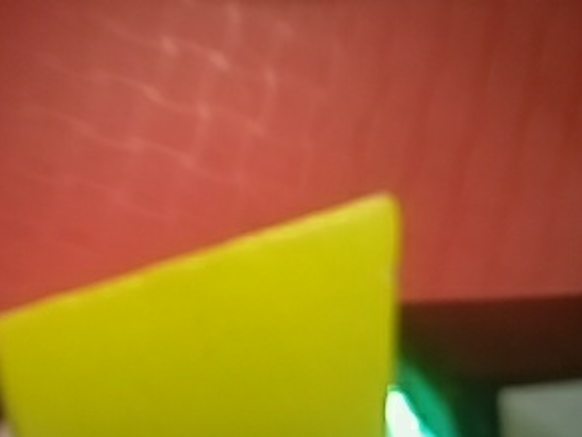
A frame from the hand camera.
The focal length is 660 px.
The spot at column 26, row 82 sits 4.7 inches from the camera.
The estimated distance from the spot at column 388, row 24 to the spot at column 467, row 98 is 0.9 inches.
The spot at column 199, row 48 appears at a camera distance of 5.0 inches.
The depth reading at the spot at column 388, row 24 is 5.2 inches.
